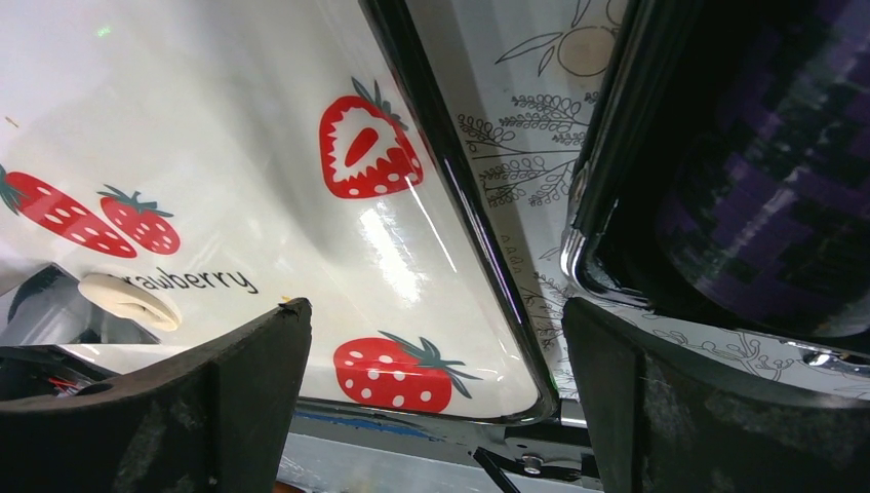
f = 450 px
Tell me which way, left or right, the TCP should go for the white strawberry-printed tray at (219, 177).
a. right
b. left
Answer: b
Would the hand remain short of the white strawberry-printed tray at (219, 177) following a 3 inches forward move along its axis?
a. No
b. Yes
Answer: a
